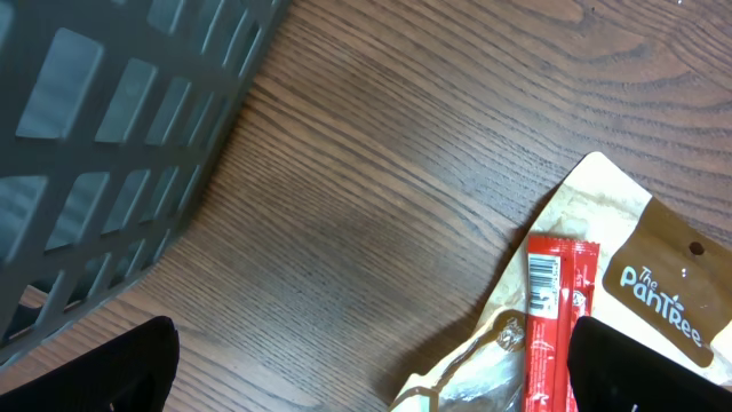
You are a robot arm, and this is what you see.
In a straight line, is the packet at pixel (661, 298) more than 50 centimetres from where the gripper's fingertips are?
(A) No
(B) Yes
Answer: A
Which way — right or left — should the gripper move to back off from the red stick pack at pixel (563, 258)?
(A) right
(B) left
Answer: B
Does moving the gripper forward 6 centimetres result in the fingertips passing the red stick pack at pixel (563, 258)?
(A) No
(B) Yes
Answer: A
